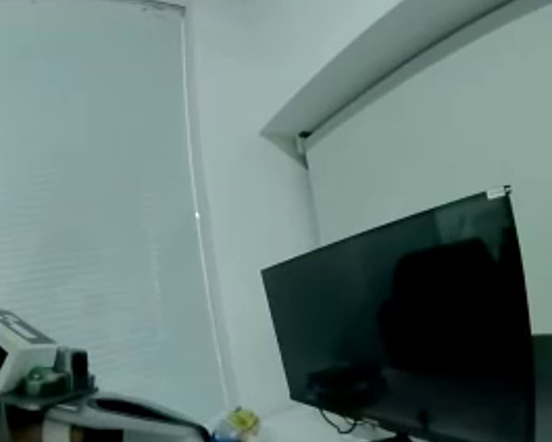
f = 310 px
Operator: Work out whether the surface at (209,38) or the surface at (226,403) is the more distant one.
Robot: The surface at (209,38)
Operator: How far off is the surface at (303,219) from whoever took this picture?
Robot: About 1210 mm
Operator: Is it the surface at (330,167) or the surface at (369,213) that's closer to the camera?
Robot: The surface at (369,213)
Operator: depth of the surface at (230,374)
Robot: About 908 mm
Operator: Depth reading at the surface at (53,432)?
Robot: About 144 mm
Operator: Quick check: how far is the surface at (303,219) from the surface at (330,167)?
Robot: About 217 mm
Operator: What is the direct line distance between the surface at (226,403) and the surface at (53,432)?
Robot: About 869 mm
